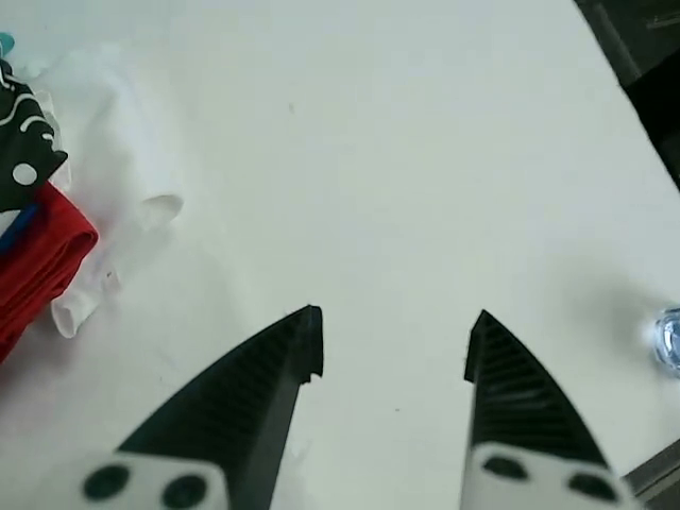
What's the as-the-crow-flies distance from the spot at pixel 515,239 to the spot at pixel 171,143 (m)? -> 0.253 metres
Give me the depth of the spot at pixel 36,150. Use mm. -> 210 millimetres
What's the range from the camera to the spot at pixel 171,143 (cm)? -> 32.0 centimetres
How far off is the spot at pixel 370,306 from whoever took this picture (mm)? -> 322 millimetres
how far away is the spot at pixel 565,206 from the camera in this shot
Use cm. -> 37.3 centimetres
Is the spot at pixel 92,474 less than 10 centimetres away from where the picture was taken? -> yes
